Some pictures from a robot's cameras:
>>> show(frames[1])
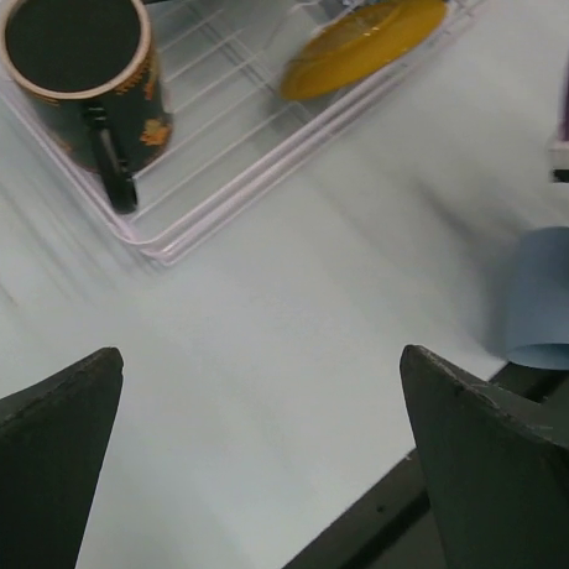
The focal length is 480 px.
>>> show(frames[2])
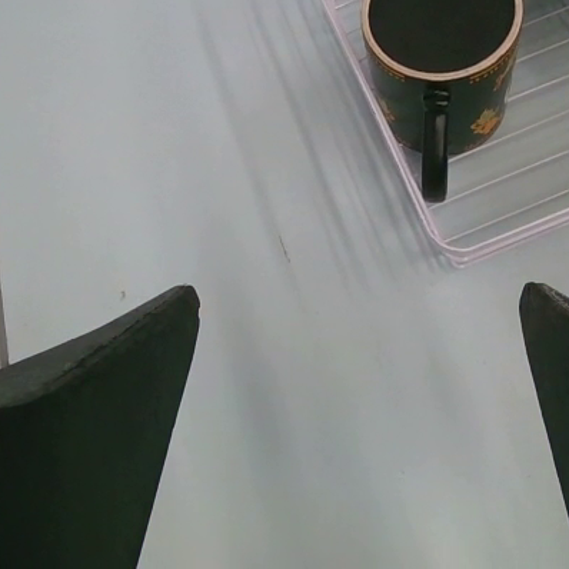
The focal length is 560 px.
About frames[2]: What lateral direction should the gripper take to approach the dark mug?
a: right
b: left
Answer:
a
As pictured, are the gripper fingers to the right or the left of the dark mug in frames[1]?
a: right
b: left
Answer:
a
